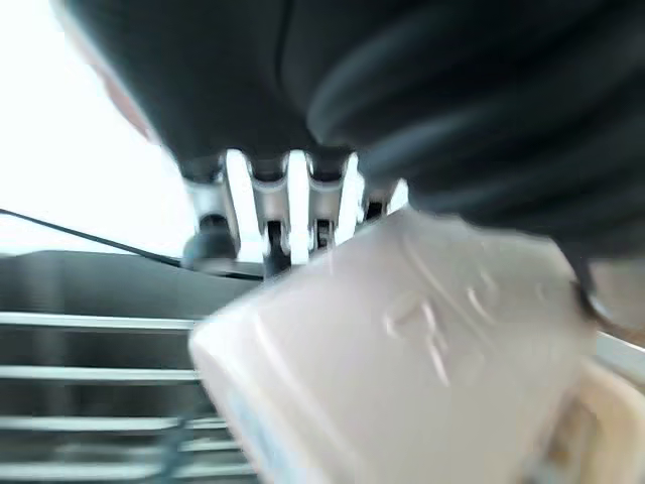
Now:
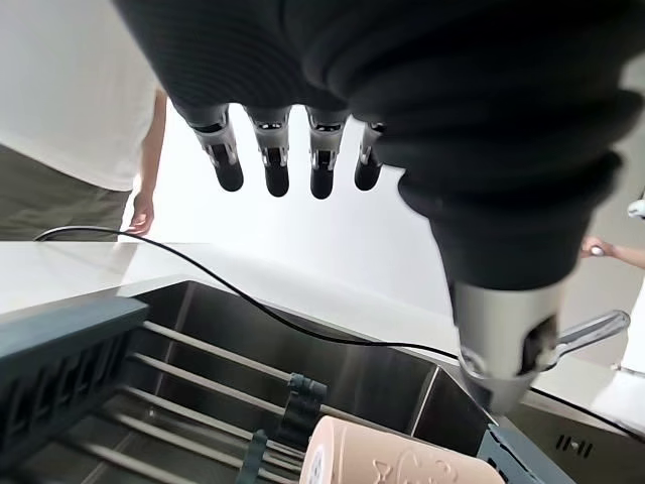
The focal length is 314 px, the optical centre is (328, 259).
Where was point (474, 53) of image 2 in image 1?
on the gripper
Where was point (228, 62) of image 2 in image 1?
on the gripper
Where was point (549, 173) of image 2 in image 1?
on the gripper
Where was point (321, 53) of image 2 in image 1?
on the gripper
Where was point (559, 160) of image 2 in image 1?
on the gripper
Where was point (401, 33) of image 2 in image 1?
on the gripper
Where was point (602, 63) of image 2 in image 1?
on the gripper
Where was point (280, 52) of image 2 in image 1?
on the gripper
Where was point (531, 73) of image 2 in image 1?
on the gripper
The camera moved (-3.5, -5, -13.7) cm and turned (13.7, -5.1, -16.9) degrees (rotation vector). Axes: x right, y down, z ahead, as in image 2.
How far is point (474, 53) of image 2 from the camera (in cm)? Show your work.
Same point in image 1: it moves with the camera, so can't triangulate
Depth by eye ≈ 5.3 cm
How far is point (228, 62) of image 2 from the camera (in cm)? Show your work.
Same point in image 1: it moves with the camera, so can't triangulate
Depth by eye ≈ 7.1 cm
